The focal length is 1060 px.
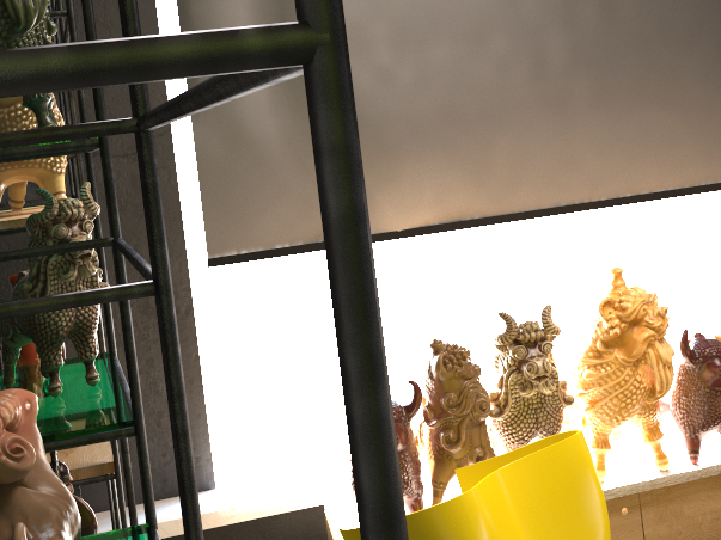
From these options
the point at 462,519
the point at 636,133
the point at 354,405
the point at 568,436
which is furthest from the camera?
the point at 636,133

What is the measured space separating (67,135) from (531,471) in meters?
2.09

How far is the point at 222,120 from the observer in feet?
11.6

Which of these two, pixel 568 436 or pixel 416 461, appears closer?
pixel 568 436

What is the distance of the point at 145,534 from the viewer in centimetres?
121

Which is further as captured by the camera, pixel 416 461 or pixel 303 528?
pixel 303 528

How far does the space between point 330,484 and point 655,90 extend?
6.17ft

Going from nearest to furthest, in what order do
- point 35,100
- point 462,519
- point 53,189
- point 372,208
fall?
point 35,100, point 53,189, point 462,519, point 372,208

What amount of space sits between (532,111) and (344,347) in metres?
3.70

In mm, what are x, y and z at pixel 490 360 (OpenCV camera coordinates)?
(503, 343, 4206)

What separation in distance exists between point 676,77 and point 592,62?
13.8 inches

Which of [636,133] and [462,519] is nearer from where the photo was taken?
[462,519]

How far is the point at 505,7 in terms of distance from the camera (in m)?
3.80

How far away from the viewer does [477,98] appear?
3788 millimetres

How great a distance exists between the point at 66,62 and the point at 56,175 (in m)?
1.64

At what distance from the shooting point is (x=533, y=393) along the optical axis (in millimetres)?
3237

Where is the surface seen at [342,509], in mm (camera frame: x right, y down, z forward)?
(-59, 739, 3412)

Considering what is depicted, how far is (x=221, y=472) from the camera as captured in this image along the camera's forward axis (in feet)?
12.5

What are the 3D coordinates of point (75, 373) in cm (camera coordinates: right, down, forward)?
(-42, 15, 156)

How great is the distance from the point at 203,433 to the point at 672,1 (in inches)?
92.5

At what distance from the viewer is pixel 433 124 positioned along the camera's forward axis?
3.74 m

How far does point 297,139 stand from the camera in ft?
11.9

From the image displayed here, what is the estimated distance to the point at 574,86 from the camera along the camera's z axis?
153 inches
